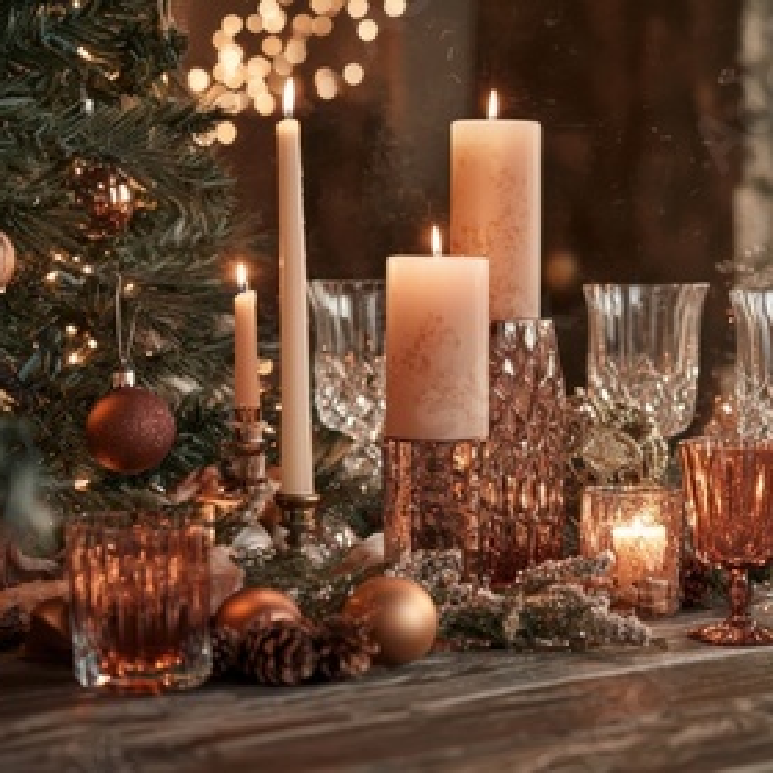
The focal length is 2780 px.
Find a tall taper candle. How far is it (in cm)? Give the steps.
Position in the image: (294, 313)
Opposite edges: (288, 81), (299, 490)
Size in pixels = √((299 - 288)² + (490 - 81)²) = 409 px
True size ≈ 24.1 cm
Depth = focal length · true size / size in pixels = 2780 · 24.1 / 409 = 163.8 cm
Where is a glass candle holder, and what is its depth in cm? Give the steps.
Position in the image: (523, 451)
Opposite edges: (512, 581), (528, 321)
Size in pixels = √((528 - 512)² + (581 - 321)²) = 260 px
True size ≈ 16.3 cm
Depth = focal length · true size / size in pixels = 2780 · 16.3 / 260 = 174.3 cm
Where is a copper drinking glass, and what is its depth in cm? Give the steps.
Position in the image: (738, 520)
Opposite edges: (735, 440), (738, 644)
Size in pixels = √((738 - 735)² + (644 - 440)²) = 204 px
True size ≈ 12.1 cm
Depth = focal length · true size / size in pixels = 2780 · 12.1 / 204 = 164.9 cm
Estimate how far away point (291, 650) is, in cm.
150.7
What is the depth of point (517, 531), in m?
1.74
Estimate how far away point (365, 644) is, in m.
1.52
